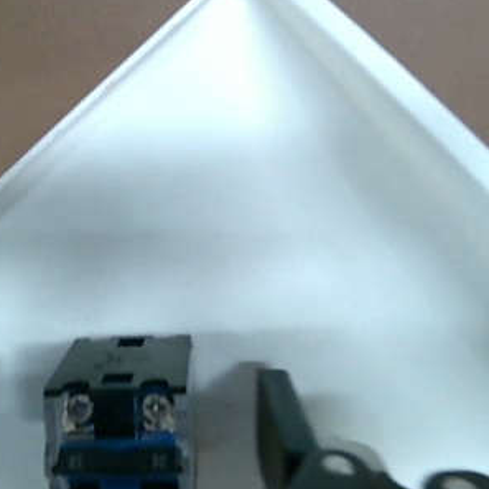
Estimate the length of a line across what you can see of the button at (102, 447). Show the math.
Physical size ≈ 3.1 cm
Endpoints: (45, 447), (193, 447)
Size in pixels = 193 - 45 = 148 px
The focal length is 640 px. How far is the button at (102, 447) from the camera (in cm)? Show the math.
Distance = focal length × physical size / size in pixels = 640 × 3.1 / 148 = 13.4 cm
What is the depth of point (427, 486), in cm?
10.3
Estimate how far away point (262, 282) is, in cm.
16.1
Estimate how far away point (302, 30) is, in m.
0.159
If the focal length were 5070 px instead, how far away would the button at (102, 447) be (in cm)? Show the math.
Distance = focal length × physical size / size in pixels = 5070 × 3.1 / 148 = 106.2 cm
